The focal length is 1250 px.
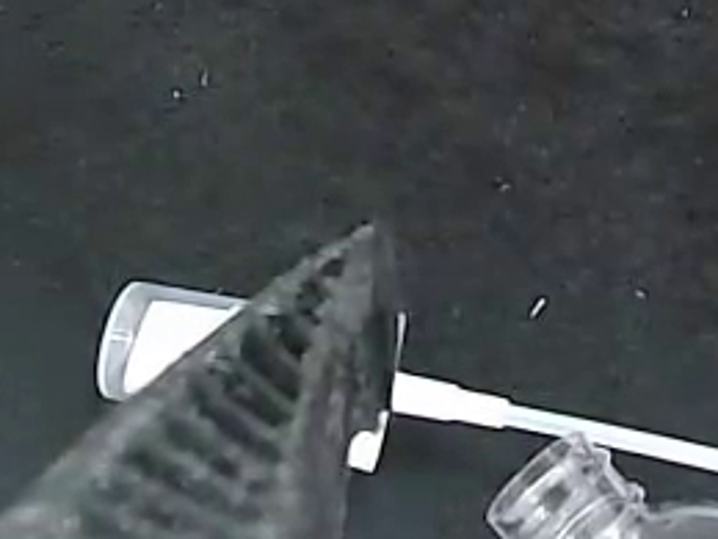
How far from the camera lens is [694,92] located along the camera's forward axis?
19.9 centimetres

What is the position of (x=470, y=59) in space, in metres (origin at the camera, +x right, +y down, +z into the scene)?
(0.018, -0.034, 0.200)

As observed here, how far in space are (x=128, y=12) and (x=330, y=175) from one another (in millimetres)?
41

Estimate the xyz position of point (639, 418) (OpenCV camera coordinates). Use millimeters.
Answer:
(44, 24, 197)

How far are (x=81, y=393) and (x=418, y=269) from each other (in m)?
0.054

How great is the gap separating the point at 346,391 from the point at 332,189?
8.4cm

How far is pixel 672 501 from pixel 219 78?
0.097 m

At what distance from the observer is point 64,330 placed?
20.1cm

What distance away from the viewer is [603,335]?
198 millimetres

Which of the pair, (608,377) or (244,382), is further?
(608,377)

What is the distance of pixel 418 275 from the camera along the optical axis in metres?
0.200

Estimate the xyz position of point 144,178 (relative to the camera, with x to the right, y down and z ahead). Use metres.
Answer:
(-0.033, -0.014, 0.201)

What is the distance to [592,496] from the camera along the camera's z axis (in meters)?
0.173

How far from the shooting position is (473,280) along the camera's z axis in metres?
0.199

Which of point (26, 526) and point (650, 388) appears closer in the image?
point (26, 526)

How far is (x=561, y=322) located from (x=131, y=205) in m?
0.070

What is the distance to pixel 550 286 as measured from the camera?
0.651 ft

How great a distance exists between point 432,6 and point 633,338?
0.205 feet

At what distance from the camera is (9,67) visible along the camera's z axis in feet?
0.665

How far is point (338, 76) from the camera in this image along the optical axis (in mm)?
201
